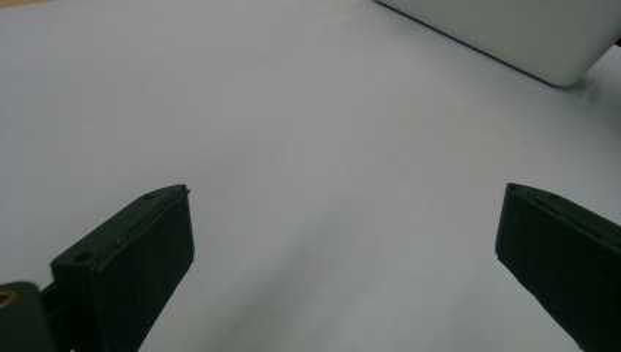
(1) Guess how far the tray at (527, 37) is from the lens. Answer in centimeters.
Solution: 32.2 cm.
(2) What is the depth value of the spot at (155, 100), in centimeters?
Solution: 22.7 cm.
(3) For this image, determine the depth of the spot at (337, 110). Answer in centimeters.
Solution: 25.1 cm.
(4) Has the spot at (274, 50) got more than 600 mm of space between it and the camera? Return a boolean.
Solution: False
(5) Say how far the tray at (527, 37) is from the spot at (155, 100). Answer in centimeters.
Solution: 35.7 cm.
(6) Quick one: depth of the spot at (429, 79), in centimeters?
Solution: 30.5 cm.
